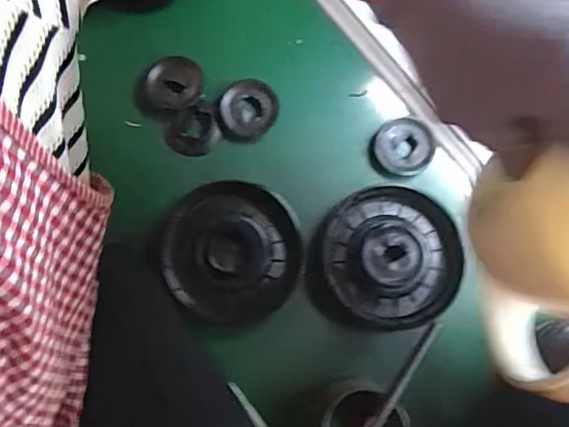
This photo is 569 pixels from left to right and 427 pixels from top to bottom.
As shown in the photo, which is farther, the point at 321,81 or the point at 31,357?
the point at 321,81

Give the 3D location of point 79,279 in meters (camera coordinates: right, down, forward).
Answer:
(-0.136, 0.044, 0.340)

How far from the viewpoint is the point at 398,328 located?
53.6cm

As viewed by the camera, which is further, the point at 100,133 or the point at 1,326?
the point at 100,133

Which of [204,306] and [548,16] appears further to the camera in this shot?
[204,306]

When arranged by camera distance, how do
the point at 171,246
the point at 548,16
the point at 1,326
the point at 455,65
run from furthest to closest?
the point at 171,246, the point at 1,326, the point at 455,65, the point at 548,16

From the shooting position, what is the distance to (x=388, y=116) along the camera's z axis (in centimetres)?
56.4

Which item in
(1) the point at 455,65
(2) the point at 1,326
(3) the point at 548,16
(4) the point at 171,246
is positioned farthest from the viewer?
(4) the point at 171,246

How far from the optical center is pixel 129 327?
50.8cm

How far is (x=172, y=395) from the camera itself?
0.51 m

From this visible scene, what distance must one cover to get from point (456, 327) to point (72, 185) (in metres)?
0.39

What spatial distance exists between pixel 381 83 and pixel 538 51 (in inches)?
14.97

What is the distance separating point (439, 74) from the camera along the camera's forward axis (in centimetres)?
24.8

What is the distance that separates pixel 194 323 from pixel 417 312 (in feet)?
0.73

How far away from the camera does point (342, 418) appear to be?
1.594ft

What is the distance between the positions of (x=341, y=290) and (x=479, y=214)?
0.787 feet

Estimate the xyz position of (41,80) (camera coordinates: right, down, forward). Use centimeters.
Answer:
(-12.5, -6.9, 26.0)

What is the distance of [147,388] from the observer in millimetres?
502

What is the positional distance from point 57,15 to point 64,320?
19.2 cm

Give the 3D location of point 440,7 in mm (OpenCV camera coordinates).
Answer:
(62, -82, 215)

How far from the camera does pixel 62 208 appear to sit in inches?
11.80

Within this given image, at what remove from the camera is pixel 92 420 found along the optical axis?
18.65 inches
